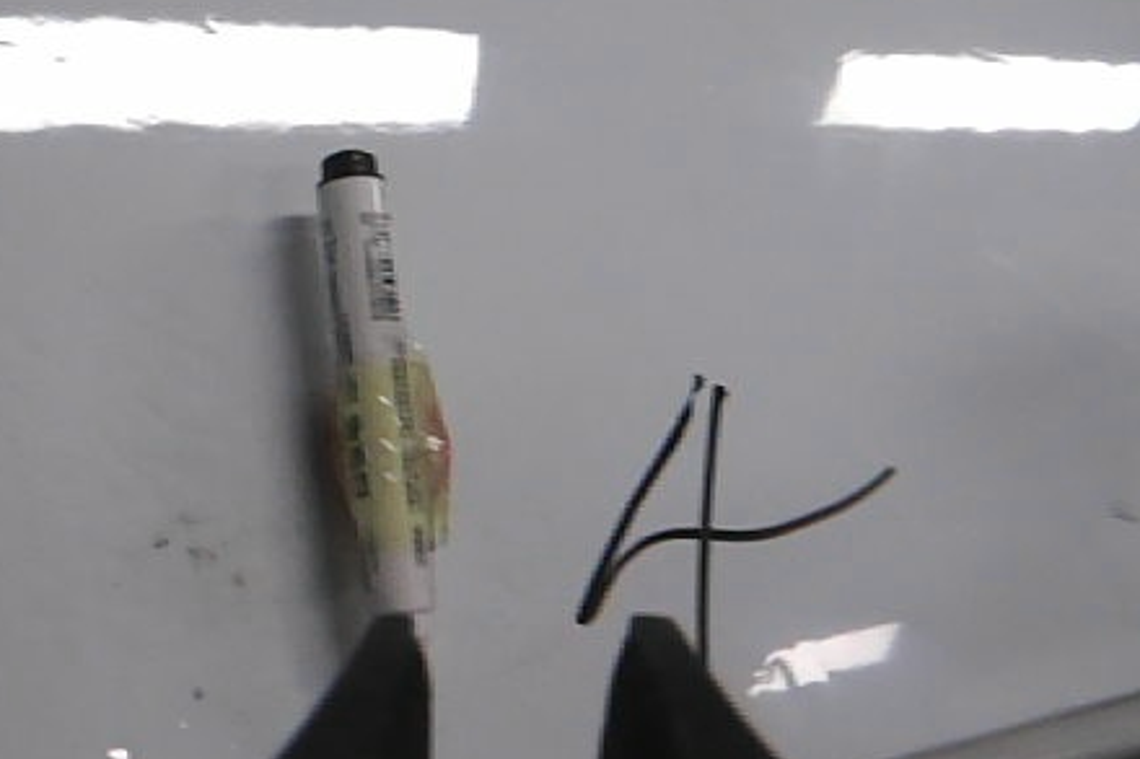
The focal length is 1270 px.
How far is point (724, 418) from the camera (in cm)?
36.3
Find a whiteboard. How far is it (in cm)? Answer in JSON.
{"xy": [22, 553], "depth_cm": 26.2}
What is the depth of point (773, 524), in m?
0.36
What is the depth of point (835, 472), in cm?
38.0
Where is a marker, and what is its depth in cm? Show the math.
Position in the image: (392, 433)
Edges: (351, 150), (417, 611)
Size in the image = sqrt((417 - 351)**2 + (611 - 150)**2) = 466 px
True size ~ 10.5 cm
Distance from the camera = focal length * true size / size in the image = 1270 * 10.5 / 466 = 28.6 cm
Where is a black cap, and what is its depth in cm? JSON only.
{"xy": [340, 164], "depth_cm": 29.3}
